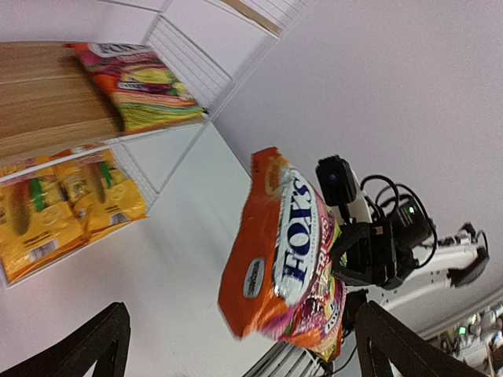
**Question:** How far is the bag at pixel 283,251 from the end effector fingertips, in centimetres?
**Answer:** 6.4cm.

